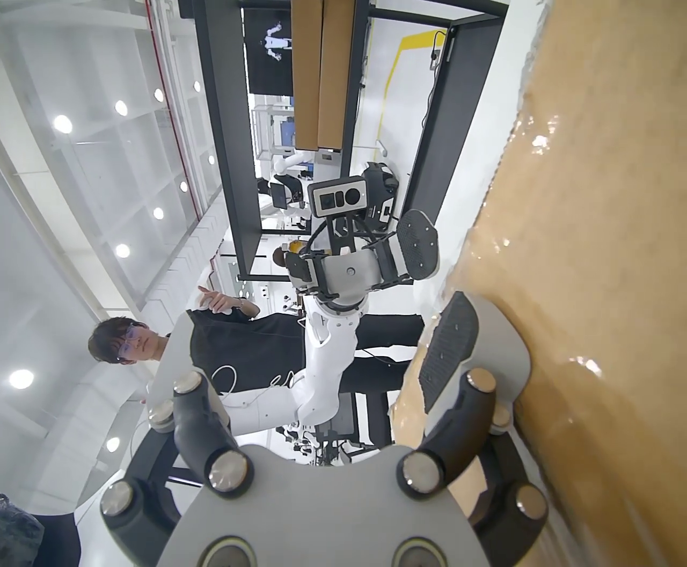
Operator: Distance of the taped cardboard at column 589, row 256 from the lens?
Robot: Around 6.0 centimeters.
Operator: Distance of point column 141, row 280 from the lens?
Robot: Around 399.7 centimeters.
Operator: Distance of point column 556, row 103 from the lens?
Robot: Around 6.5 centimeters.
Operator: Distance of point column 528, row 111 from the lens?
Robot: Around 7.3 centimeters.
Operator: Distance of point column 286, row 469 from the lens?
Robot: Around 5.9 centimeters.
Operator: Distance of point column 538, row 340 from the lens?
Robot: Around 7.5 centimeters.
